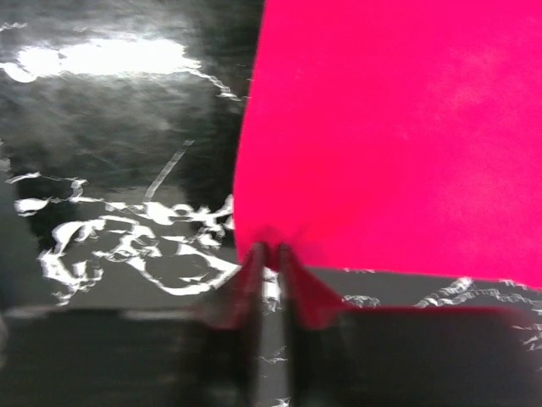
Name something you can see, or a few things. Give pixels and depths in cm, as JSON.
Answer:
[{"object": "pink shirt", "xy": [398, 127], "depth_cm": 13.4}]

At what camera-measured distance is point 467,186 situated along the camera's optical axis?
5.85 inches

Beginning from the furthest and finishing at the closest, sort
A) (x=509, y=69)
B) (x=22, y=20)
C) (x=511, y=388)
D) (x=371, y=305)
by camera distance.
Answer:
(x=371, y=305)
(x=509, y=69)
(x=22, y=20)
(x=511, y=388)

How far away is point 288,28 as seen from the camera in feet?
0.381

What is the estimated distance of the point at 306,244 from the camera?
15.2 centimetres

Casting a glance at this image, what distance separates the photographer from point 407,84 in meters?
0.128

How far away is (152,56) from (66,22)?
0.028m

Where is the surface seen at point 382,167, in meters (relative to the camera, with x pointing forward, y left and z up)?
(0.141, -0.046, 0.017)

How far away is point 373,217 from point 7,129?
0.148 m

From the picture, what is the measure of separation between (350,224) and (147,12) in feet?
0.371

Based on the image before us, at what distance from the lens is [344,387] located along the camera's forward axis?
3.5 centimetres

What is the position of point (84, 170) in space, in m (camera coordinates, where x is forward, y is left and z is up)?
(0.128, 0.074, 0.014)

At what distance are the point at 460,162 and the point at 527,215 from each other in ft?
0.165

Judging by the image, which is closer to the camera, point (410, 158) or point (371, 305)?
point (410, 158)

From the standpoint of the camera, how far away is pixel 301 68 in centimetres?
12.2

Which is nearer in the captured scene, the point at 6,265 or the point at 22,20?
the point at 22,20

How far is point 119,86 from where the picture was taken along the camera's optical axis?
117mm

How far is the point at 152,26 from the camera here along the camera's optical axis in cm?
11.1
